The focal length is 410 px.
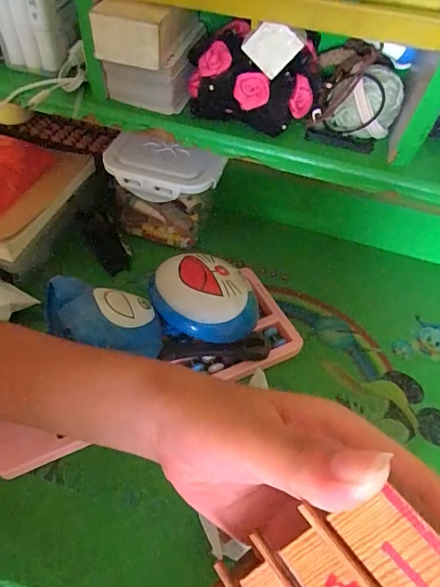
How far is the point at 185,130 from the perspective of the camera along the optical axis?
0.318m

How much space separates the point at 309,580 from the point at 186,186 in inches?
12.01

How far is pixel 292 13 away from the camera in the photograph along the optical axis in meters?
0.246

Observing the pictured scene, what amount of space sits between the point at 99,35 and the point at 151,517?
341 millimetres

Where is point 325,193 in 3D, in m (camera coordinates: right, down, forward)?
(0.108, -0.106, 0.440)

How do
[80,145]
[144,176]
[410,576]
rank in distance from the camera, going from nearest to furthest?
[410,576], [144,176], [80,145]

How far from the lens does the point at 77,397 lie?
0.211m

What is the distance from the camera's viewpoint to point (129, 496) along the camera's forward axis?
0.294m

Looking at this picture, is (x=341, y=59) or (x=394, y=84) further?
(x=341, y=59)

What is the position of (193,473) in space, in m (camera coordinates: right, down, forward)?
(-0.012, 0.075, 0.174)

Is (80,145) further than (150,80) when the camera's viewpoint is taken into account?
Yes

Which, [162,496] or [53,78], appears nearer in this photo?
[162,496]

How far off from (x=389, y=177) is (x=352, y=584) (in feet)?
0.848

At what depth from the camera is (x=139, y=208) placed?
1.359 feet

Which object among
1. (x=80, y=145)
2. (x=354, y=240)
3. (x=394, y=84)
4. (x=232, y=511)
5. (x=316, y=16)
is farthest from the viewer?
(x=354, y=240)

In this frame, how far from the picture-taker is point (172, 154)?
1.303 ft

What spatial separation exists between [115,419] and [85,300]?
0.402ft

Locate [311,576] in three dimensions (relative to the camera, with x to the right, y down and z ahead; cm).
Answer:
(2.5, 8.0, 12.1)

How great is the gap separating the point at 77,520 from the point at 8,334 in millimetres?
141

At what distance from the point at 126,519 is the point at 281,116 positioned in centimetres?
30.9

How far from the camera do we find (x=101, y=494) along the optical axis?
293mm

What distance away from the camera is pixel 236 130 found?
0.315 m

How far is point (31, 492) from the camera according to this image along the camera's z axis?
0.942 feet
